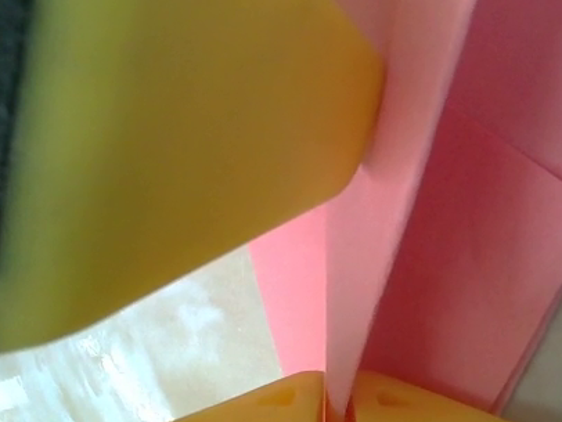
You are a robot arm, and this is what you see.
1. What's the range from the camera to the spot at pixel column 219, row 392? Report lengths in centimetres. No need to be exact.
roughly 12 centimetres
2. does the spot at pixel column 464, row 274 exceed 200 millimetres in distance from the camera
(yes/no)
no
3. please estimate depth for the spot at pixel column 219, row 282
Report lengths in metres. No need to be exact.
roughly 0.12 metres
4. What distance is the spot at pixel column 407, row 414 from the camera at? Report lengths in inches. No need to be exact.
roughly 3 inches
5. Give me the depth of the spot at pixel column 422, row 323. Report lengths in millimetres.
roughly 84 millimetres
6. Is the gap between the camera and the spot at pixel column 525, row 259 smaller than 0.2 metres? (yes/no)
yes
